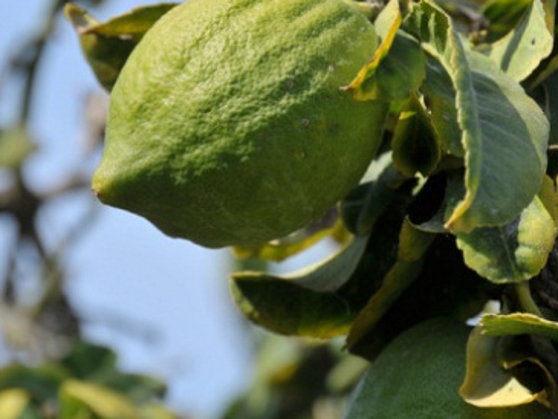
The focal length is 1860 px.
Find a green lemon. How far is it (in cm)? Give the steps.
Position in the image: (243, 113)
Edge pixels: (133, 211), (360, 12)
Apparent size = sqrt((360 - 133)**2 + (211 - 12)**2) = 302 px
Real size ~ 8.2 cm
Distance from the camera = focal length * real size / apparent size = 1860 * 8.2 / 302 = 50.5 cm
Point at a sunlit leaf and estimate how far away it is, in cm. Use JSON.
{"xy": [486, 127], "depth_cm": 48.2}
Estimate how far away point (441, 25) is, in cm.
50.5
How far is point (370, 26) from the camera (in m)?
0.53
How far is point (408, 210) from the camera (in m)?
0.56
